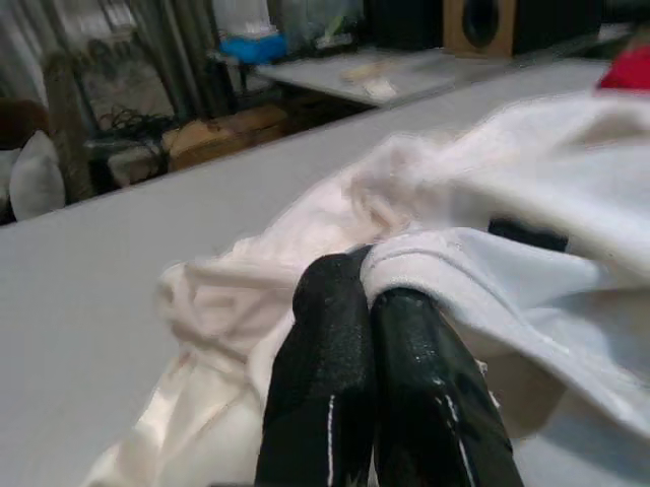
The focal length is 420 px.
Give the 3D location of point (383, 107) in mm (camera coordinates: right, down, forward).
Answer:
(106, -263, 789)

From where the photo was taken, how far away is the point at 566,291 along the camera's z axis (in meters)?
0.104

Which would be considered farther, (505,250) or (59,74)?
(59,74)

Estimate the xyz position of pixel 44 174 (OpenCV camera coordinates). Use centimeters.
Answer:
(-81.6, -20.1, 116.7)

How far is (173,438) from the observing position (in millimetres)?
188

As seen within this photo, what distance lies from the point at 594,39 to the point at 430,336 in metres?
1.198

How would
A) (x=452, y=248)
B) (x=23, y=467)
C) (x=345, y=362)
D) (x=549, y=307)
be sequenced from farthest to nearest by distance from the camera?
(x=23, y=467) > (x=549, y=307) > (x=452, y=248) > (x=345, y=362)

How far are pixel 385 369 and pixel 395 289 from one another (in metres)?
0.016

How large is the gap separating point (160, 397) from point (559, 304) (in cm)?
19.6

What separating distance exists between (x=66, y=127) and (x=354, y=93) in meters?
0.874

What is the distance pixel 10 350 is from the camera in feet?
1.092

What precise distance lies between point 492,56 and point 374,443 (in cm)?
103.9

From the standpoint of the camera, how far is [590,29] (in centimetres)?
94.1

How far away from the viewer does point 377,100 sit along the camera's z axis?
2.625 ft

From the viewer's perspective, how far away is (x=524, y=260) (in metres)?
0.097

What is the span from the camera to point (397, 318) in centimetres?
6.7

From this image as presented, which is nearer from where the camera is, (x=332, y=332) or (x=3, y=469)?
(x=332, y=332)

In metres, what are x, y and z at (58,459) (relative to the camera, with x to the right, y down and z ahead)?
(-0.158, 0.126, 0.238)

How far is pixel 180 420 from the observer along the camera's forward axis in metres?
0.196

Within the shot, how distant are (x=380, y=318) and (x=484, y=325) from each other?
2.1 cm

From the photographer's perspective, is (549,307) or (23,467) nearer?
(549,307)

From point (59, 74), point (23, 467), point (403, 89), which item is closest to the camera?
point (23, 467)

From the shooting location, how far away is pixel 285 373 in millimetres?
64
